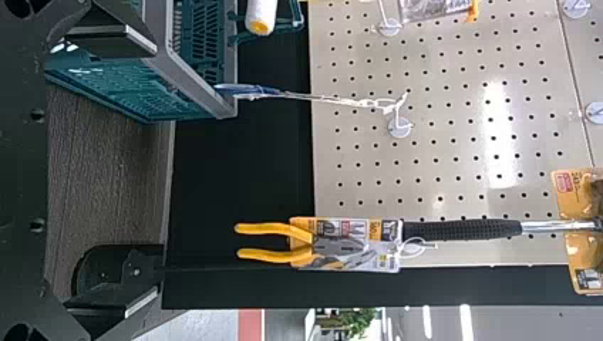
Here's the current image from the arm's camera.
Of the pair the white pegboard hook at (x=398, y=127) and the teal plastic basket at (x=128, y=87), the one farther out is the white pegboard hook.
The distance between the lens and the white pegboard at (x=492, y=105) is 0.468 m.
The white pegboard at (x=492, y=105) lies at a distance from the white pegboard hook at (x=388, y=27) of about 0.207 m.
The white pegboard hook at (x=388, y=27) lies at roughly 0.511 m from the camera.
